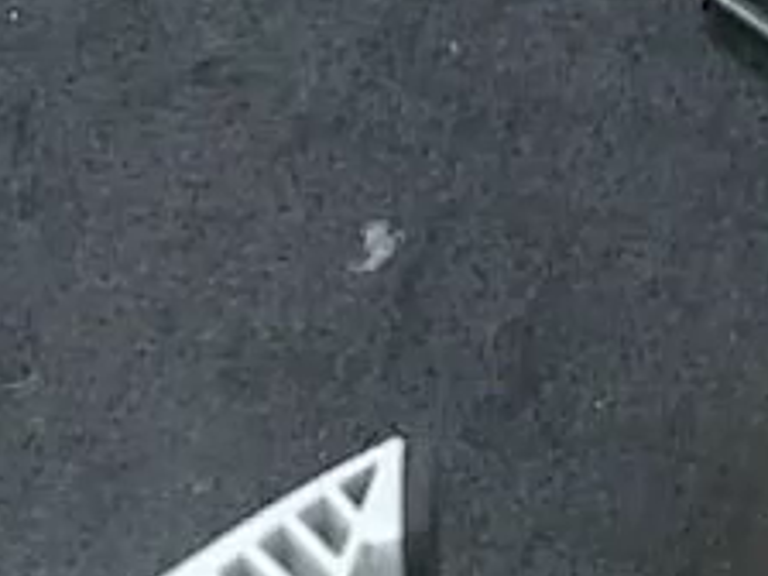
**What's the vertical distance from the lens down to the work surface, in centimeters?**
18.5 cm

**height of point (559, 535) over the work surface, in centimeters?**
0.0 cm

